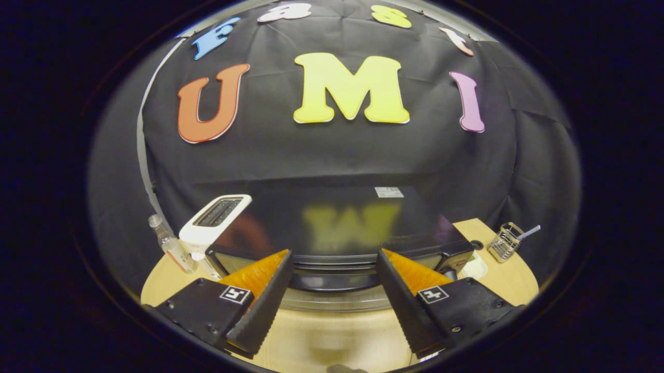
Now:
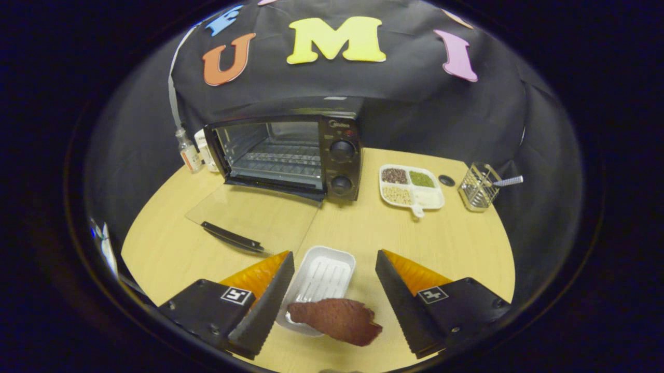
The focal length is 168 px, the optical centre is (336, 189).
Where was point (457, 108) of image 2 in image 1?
[468, 165]
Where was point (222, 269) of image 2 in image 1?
out of view
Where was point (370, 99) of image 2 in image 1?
[397, 175]
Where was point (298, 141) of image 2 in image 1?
hidden
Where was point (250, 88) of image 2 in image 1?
[241, 155]
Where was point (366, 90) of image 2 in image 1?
[391, 162]
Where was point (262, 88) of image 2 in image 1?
[259, 157]
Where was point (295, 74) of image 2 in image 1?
[303, 139]
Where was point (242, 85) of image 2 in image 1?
[230, 148]
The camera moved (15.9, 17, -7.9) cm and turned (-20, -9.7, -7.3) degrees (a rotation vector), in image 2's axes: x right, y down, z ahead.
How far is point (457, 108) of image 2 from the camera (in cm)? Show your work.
In image 1: (468, 165)
Lens distortion: too large to triangulate
Depth by eye ~ 43.7 cm
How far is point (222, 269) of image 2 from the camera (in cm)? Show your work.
In image 1: out of view, so can't triangulate
Depth by eye ~ 20.5 cm
